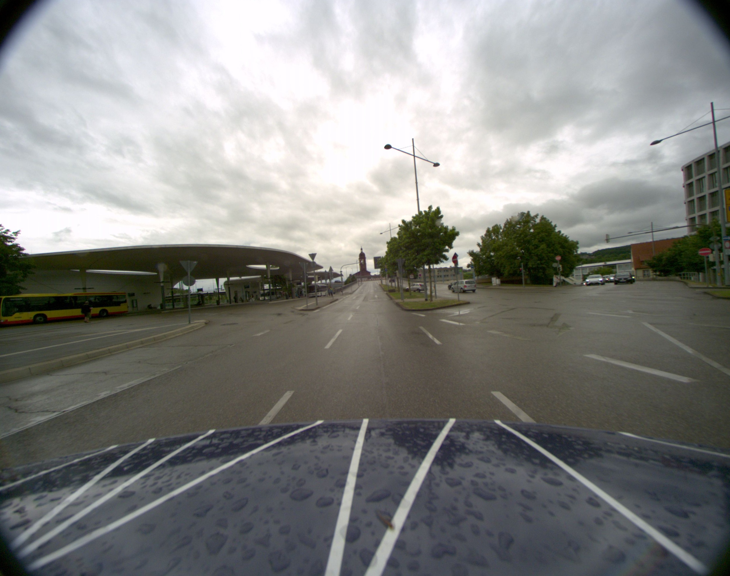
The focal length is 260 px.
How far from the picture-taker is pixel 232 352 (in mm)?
7428

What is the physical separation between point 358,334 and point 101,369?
6889 mm

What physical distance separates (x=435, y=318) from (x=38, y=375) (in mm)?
12421

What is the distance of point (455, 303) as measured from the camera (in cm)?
1765

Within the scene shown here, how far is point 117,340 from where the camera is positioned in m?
9.73

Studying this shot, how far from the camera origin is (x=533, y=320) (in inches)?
398

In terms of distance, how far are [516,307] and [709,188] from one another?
70.1 metres

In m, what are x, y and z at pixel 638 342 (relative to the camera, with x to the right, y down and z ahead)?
(6.60, 1.26, 6.22)

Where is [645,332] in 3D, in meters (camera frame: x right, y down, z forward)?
(7.82, 1.17, 7.18)

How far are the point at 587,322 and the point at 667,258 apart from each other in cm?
4823

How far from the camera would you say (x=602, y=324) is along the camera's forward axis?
8.70 m

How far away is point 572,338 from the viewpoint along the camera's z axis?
22.8ft

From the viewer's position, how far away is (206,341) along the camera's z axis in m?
9.39

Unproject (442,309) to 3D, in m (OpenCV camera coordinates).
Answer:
(4.66, 1.15, 15.65)

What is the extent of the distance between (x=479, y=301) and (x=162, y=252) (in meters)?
34.1

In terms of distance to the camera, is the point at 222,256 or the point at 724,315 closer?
the point at 724,315

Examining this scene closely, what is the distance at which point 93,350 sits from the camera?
7.72 meters

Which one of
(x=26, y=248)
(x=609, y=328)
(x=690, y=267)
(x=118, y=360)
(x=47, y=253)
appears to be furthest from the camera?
(x=690, y=267)

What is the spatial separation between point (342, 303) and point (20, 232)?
33.4 metres

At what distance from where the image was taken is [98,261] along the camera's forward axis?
3070 centimetres

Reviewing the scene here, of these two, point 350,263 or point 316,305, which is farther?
point 350,263

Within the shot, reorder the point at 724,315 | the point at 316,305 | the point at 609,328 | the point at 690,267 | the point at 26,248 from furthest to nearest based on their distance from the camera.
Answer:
the point at 690,267, the point at 26,248, the point at 316,305, the point at 724,315, the point at 609,328

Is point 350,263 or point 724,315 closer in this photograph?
point 724,315
